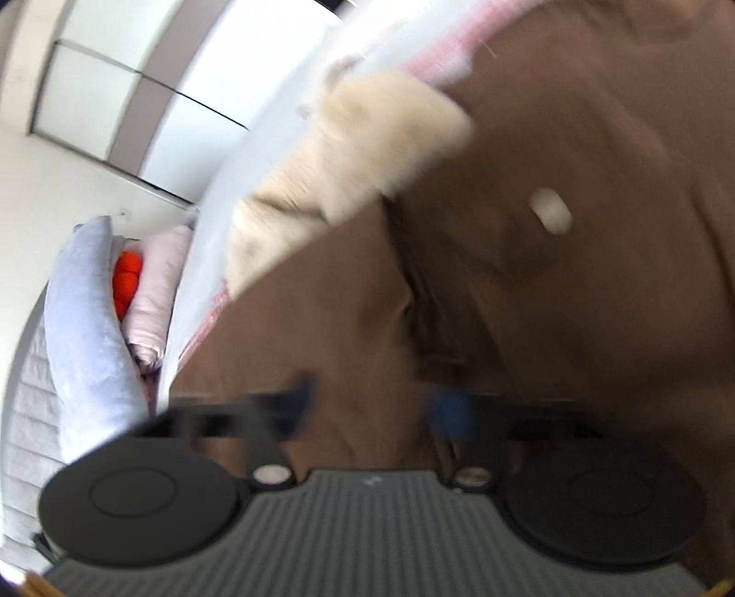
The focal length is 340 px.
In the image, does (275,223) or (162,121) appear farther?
(162,121)

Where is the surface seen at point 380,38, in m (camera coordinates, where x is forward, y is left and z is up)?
(0.448, -0.012, 0.432)

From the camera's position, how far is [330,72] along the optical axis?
0.53 metres

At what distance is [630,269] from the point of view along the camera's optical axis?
10.3 cm

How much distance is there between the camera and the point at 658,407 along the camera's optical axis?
81 mm

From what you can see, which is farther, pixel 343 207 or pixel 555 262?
pixel 343 207

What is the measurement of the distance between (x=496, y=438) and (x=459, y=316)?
3.53 inches

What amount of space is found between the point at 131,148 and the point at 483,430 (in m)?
2.48

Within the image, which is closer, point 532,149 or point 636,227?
point 636,227

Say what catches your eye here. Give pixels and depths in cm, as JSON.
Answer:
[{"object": "snap button", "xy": [551, 211], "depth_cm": 13.7}, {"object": "collar", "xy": [348, 183], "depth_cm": 25.2}]

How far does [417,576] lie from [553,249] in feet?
0.44

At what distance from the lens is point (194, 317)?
27.89 inches

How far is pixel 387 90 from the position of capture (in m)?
0.23

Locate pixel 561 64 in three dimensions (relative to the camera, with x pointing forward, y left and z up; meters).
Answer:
(0.142, -0.109, 0.137)

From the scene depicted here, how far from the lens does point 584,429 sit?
72mm

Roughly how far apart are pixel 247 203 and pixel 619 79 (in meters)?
0.36

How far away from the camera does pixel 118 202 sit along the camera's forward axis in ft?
5.56

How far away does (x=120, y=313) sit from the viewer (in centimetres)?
88.8
